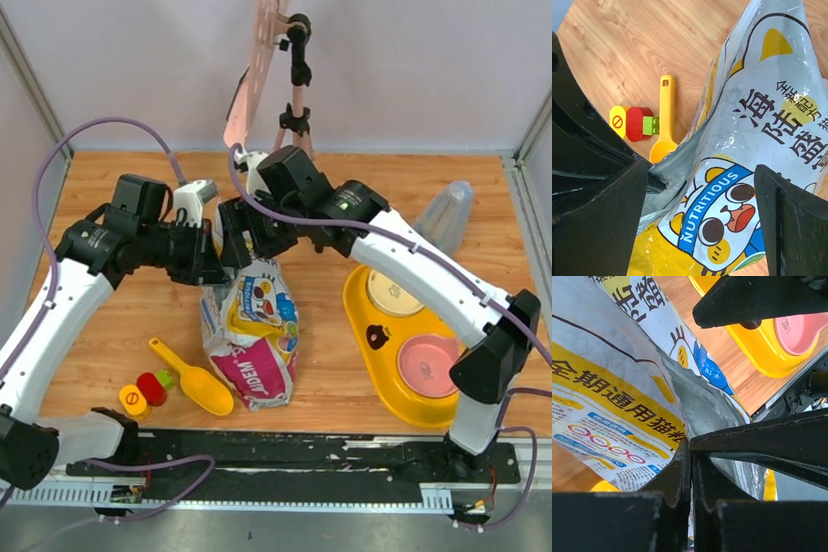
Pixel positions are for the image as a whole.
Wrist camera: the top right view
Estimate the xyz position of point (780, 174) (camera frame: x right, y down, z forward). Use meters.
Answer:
(0.076, 0.031, 0.201)

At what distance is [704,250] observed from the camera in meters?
0.23

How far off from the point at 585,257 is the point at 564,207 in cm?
1.8

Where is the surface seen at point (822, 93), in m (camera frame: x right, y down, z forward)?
(0.089, -0.029, 0.158)

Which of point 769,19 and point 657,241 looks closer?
point 769,19

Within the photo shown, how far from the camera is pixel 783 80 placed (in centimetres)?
16.1

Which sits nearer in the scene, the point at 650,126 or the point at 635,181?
the point at 635,181

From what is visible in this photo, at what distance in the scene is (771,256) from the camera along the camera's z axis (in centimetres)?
10.2

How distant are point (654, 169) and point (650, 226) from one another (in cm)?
7.2

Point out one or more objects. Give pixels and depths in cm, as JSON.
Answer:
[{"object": "bag", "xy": [767, 115], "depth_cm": 17.4}]

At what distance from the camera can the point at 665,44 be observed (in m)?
0.44

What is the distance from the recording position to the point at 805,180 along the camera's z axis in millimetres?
204

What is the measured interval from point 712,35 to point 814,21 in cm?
15.5

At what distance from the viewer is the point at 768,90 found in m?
0.16

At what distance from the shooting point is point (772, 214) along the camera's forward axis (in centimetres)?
9.8

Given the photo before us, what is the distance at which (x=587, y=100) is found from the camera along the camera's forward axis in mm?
125

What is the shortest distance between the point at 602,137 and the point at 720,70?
82 mm

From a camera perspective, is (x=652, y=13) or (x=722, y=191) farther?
(x=652, y=13)
